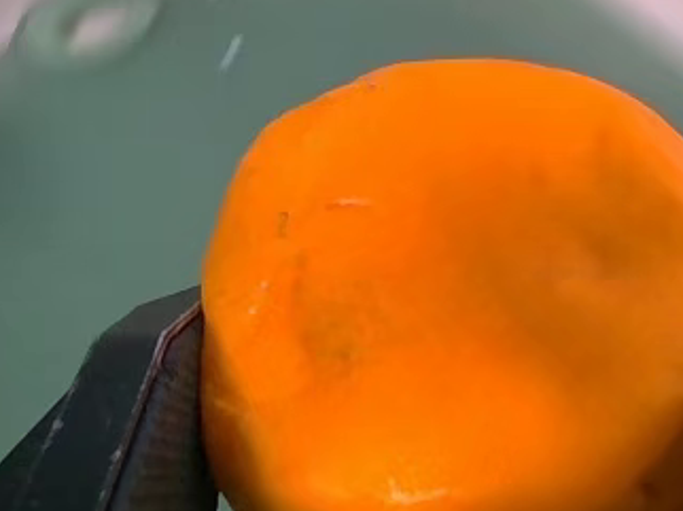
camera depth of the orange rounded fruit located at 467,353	7 cm.
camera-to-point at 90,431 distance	7 cm.
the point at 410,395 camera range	7 cm.
